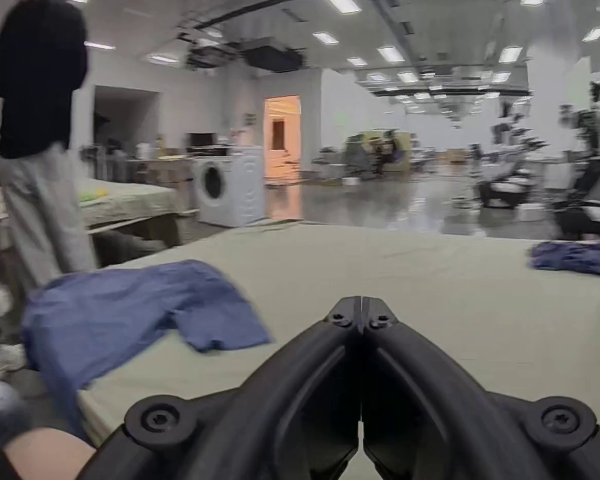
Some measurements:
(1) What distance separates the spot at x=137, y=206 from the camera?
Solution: 63.6 inches
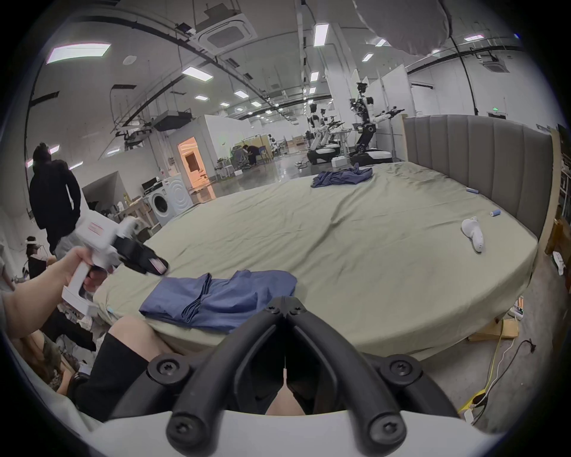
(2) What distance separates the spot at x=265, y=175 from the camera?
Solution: 180.9 inches
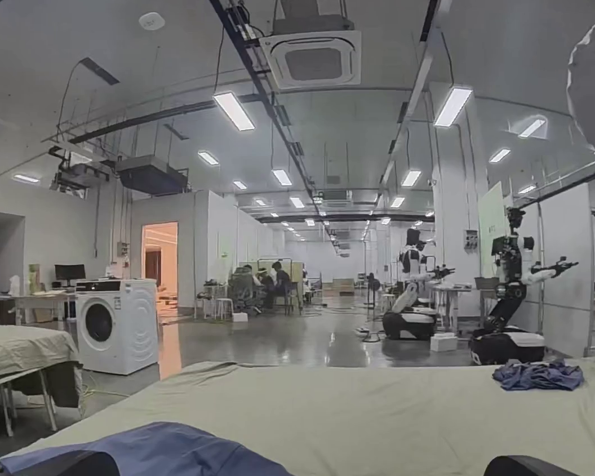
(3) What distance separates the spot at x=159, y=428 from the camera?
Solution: 21.1 inches
